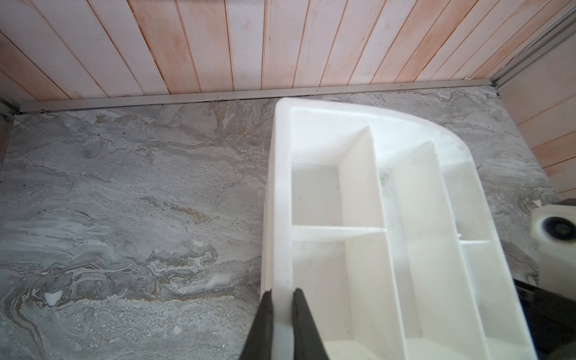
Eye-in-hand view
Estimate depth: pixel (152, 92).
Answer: ~426mm
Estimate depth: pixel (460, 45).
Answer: ~466mm
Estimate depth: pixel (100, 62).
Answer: ~354mm
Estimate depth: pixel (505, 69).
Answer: ~548mm
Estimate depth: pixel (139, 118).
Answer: ~388mm
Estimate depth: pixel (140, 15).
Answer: ~309mm
